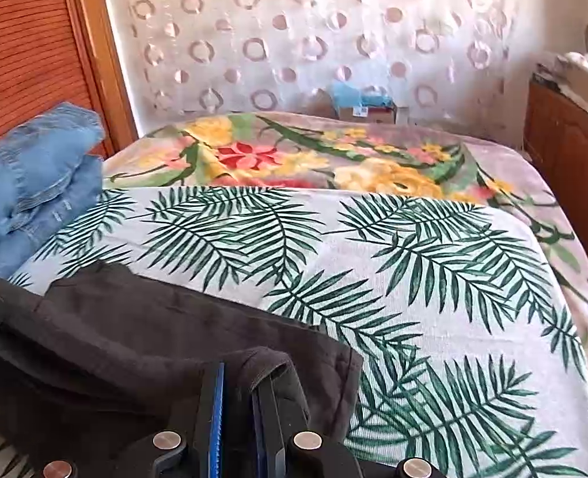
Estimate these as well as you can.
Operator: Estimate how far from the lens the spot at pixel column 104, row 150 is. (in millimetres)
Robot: I'd say 1249 mm.
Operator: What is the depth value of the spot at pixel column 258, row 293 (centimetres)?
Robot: Approximately 25.6 cm.
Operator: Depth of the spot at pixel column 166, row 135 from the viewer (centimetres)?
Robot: That's 126.3 cm.
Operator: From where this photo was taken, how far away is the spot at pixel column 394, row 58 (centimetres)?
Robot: Estimated at 171.1 cm.
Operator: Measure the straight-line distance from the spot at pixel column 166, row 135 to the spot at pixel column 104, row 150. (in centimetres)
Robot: Around 25.5 cm.
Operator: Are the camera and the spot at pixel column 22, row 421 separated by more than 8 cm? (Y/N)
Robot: Y.
